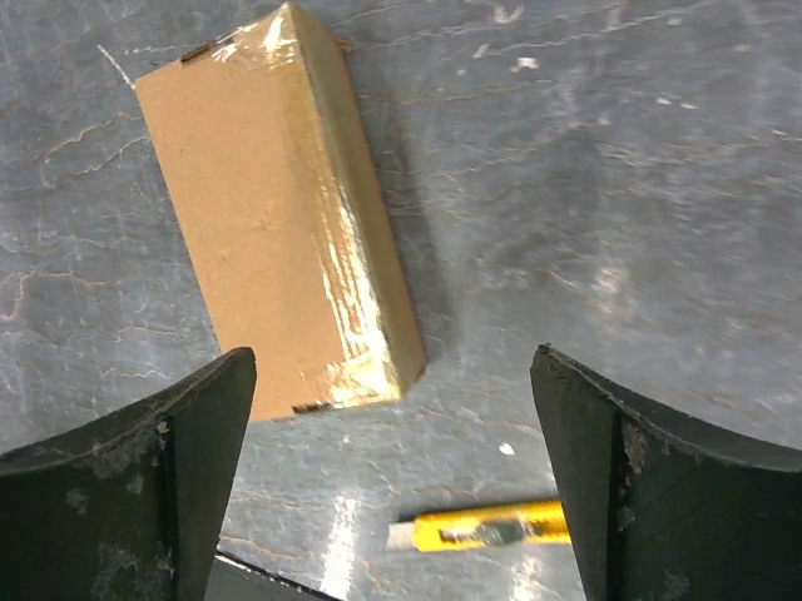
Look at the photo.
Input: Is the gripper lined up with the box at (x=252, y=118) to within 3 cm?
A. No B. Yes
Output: A.
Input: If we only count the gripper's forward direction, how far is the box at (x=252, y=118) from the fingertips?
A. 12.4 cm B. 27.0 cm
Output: A.
